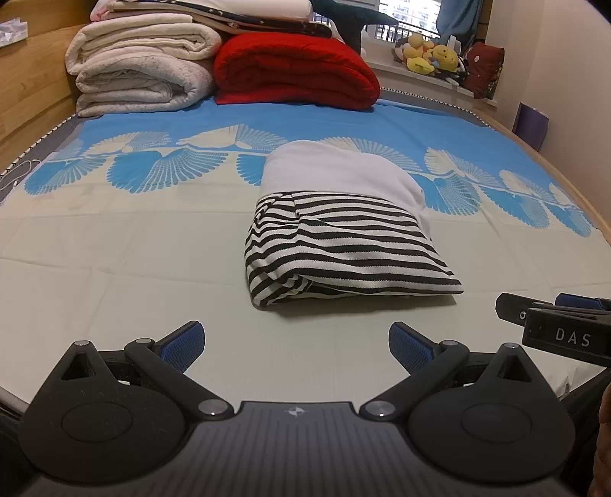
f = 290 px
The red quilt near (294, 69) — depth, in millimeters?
769

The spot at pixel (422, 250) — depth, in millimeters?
314

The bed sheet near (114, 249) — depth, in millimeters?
346

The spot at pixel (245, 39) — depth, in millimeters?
719

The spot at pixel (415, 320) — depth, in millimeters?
311

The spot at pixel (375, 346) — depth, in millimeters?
285

